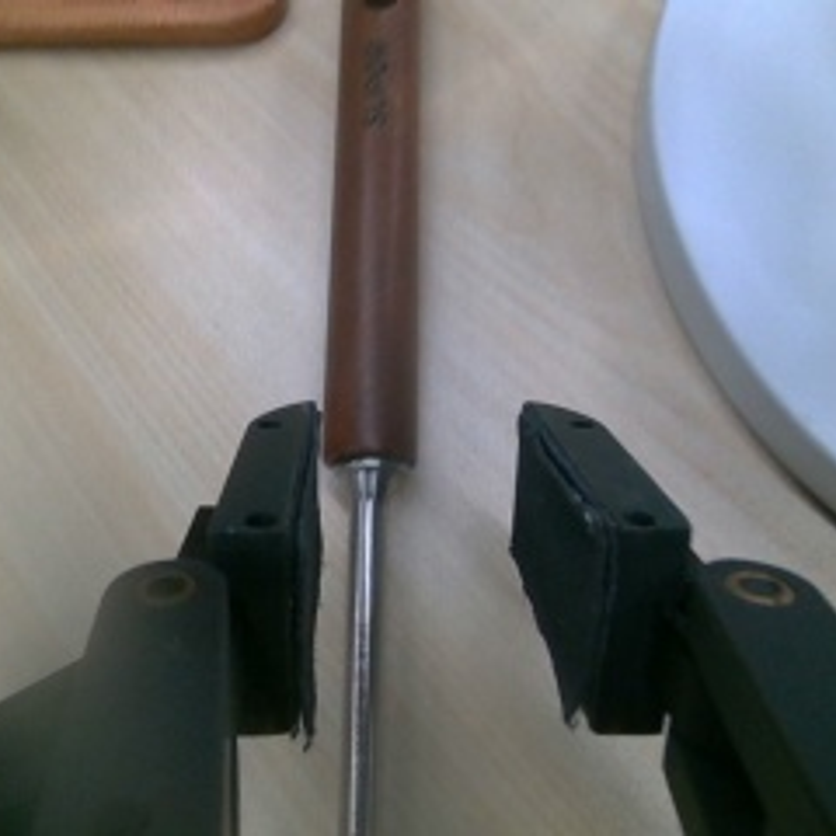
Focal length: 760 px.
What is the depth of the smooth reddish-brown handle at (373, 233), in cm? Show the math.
Real size: about 1.6 cm
Endpoints: (332, 233), (416, 233)
Size in pixels = 416 - 332 = 84 px
Distance from the camera = focal length * real size / size in pixels = 760 * 1.6 / 84 = 14.5 cm
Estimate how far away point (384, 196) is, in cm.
14.7
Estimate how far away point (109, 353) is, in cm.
16.1
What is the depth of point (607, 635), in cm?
7.3
